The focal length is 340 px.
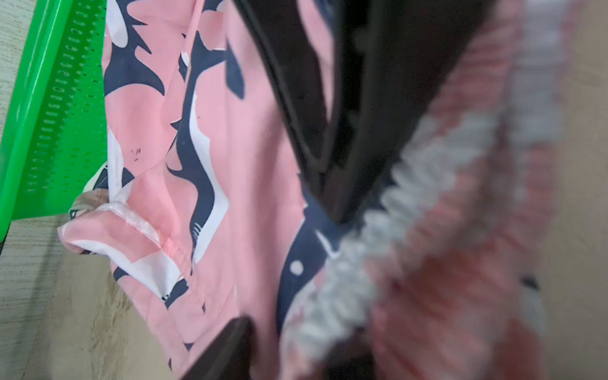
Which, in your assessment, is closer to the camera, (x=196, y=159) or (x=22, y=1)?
(x=196, y=159)

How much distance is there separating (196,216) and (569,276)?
0.575 feet

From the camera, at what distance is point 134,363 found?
1.095 ft

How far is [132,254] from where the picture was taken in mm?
238

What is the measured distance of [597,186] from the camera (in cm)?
8.8

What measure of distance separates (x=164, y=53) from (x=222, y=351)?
0.742 feet

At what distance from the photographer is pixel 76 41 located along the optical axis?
306 mm

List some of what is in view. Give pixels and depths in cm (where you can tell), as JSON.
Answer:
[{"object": "green basket", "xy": [57, 57], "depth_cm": 30.5}, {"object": "pink shorts", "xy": [226, 142]}]

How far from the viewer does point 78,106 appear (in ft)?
1.102

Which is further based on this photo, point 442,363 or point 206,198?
point 206,198

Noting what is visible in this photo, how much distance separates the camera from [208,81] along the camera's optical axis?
0.176 metres

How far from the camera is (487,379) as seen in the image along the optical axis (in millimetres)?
65

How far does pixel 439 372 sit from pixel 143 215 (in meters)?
0.221

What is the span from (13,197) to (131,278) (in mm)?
170

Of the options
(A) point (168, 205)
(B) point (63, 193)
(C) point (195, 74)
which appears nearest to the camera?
(C) point (195, 74)

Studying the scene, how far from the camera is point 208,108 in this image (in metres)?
0.174

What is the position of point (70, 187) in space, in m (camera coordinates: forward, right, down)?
(0.376, -0.221, -0.006)

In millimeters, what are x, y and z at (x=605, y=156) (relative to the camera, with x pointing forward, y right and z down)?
(86, 87, -8)
